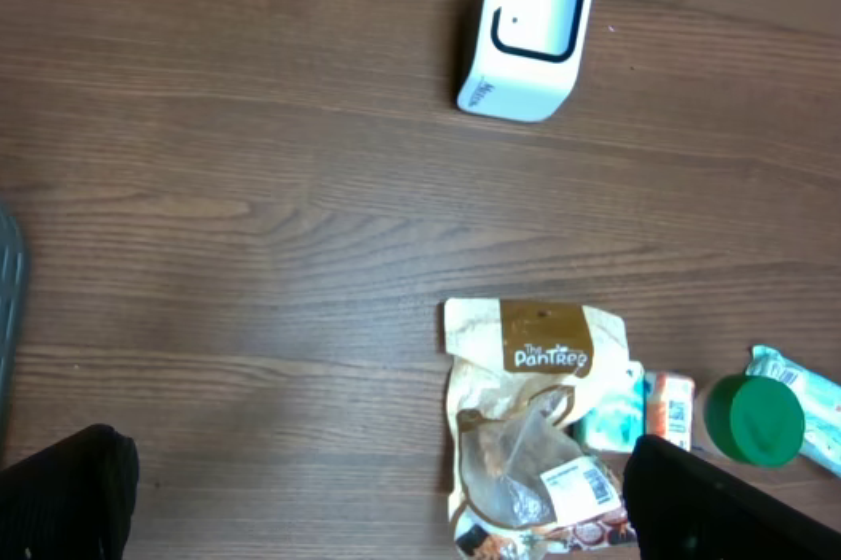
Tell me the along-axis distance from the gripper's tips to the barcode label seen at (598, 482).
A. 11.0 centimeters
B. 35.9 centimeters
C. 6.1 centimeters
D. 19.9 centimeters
D
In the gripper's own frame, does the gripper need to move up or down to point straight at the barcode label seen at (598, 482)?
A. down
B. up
A
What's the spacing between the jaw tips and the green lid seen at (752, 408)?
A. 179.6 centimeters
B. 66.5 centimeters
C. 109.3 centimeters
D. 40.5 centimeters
D
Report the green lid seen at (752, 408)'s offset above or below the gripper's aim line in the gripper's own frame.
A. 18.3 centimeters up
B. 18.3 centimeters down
B
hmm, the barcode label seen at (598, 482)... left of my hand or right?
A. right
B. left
A
